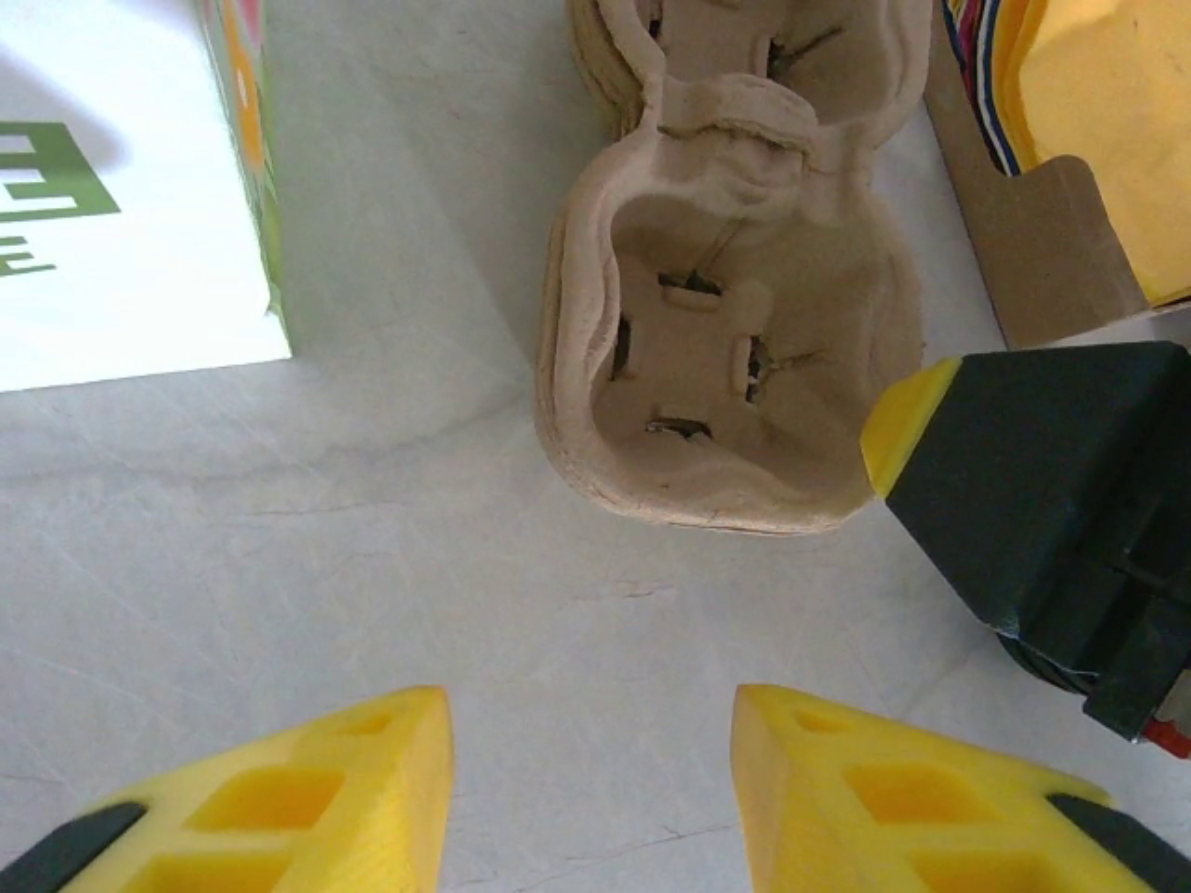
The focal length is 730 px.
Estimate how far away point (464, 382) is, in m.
0.233
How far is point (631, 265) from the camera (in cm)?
22.7
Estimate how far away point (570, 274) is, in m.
0.188
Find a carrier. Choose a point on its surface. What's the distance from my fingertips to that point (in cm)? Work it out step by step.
Where the fingertips would meet: pixel (591, 725), depth ≈ 9.3 cm
Carrier: pixel (728, 354), depth ≈ 24.3 cm
Forward = object depth − fingertip depth = 24.3 − 9.3 = 15.0 cm
Right of the fingertips ≈ 4.7 cm
Down from the fingertips ≈ -6.7 cm
Straight-line distance = √(forward² + right² + down²) = √(15.0² + 4.7² + (-6.7)²) = 17.1 cm
